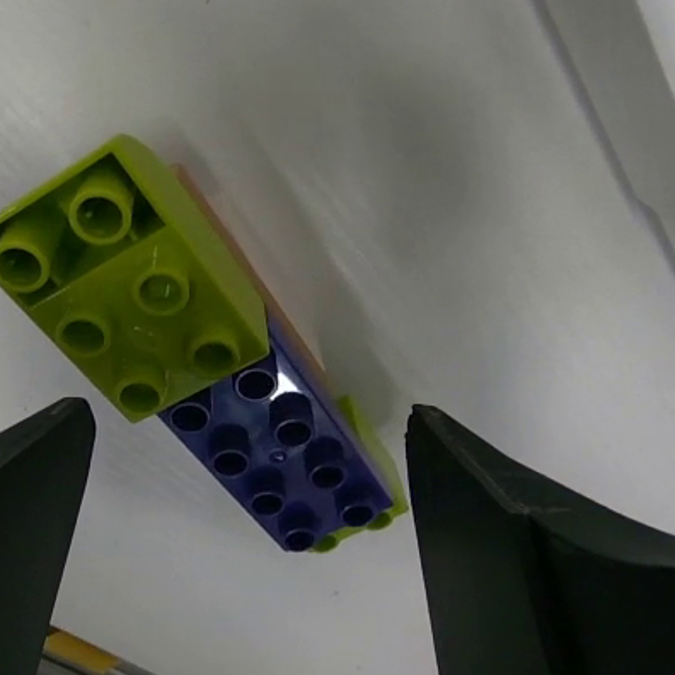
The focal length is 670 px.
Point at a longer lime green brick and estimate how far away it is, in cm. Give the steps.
Pixel: (109, 258)
Opposite edges: (49, 181), (197, 391)
Size in pixels = √((197 − 49)² + (391 − 181)²) = 257 px
Real size ≈ 4.6 cm
Depth = focal length × real size ÷ size in pixels = 670 × 4.6 ÷ 257 = 12.0 cm
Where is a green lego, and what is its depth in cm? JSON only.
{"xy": [394, 513], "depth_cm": 17.6}
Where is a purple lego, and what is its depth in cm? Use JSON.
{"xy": [270, 433], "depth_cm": 14.4}
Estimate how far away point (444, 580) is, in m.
0.12
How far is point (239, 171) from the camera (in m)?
0.15
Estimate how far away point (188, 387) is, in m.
0.13
